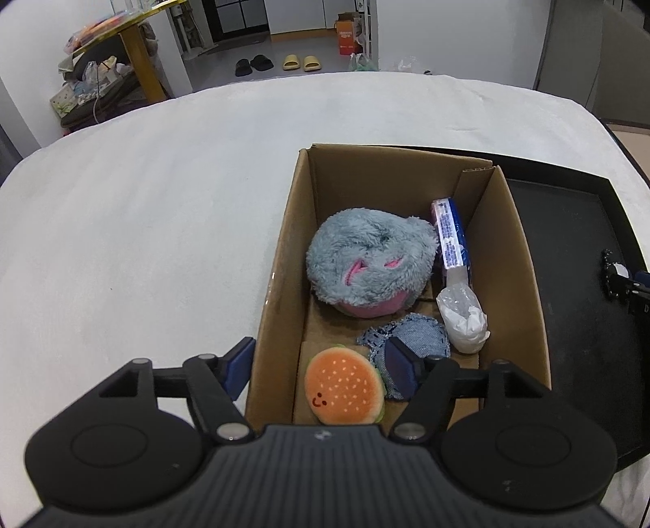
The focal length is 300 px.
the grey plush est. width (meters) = 0.09
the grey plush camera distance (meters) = 0.21
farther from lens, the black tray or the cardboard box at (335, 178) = black tray
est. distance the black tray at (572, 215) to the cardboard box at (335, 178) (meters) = 0.31
